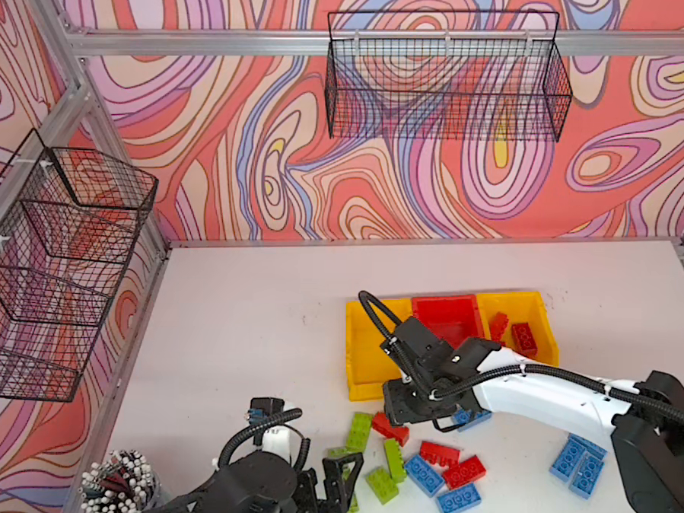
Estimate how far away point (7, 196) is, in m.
0.762
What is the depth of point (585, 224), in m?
1.273
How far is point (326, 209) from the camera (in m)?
1.224
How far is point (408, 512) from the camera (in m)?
0.865
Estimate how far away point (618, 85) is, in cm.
102.0
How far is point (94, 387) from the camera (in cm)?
102.1
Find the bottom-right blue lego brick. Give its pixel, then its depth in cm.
(585, 479), 88.3 cm
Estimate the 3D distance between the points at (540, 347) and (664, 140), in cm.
49.2
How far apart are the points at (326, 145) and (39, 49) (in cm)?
48.9
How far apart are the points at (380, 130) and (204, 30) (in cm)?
35.0
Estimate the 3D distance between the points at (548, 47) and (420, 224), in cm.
46.9
